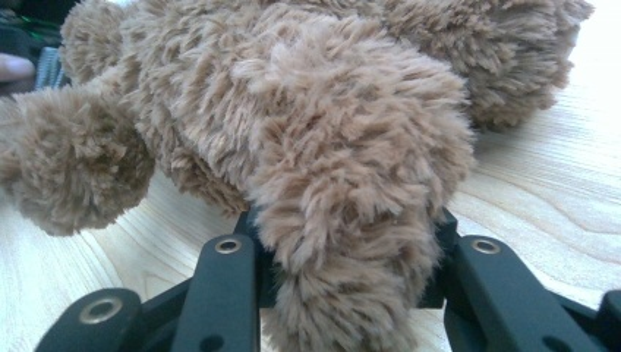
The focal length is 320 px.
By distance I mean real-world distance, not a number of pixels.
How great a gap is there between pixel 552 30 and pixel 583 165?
0.06 metres

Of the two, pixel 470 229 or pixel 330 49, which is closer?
pixel 330 49

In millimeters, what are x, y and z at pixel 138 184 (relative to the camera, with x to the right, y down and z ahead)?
(-80, 4, 149)

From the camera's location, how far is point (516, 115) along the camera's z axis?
14.4 centimetres

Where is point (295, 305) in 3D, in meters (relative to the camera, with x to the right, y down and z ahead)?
(-0.003, 0.028, 0.067)

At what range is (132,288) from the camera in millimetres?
180

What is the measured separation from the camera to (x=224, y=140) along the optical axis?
0.08 m

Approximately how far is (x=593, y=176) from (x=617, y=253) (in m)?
0.04

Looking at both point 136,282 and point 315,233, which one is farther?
point 136,282

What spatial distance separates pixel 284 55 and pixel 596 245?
0.13 m

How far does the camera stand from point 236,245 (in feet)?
0.24

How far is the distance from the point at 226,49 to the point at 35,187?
8.5 centimetres

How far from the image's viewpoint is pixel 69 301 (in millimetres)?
190

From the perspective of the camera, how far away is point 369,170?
67mm

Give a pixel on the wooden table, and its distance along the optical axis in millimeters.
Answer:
(557, 213), 130 millimeters

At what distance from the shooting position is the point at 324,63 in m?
0.07

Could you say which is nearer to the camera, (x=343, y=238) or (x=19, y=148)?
(x=343, y=238)

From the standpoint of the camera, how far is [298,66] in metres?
0.07
